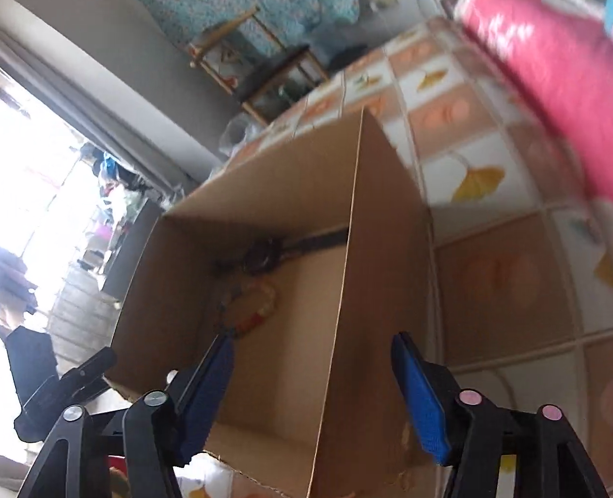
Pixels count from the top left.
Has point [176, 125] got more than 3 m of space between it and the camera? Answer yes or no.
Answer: no
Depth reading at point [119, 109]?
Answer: approx. 1.31 m
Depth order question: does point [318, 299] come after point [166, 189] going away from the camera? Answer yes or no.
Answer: no
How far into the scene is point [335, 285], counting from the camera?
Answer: approx. 0.28 m
